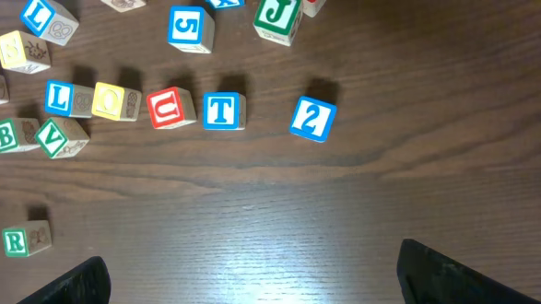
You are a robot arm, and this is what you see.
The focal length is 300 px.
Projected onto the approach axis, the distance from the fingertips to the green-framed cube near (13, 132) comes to 208 mm.
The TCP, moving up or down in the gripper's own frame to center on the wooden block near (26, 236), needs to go 124 mm down.
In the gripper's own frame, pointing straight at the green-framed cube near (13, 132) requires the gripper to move down.
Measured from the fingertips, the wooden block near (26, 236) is 312 mm away.
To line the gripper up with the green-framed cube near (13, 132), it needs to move 230 mm left.
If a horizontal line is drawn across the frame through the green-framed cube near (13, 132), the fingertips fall below it.
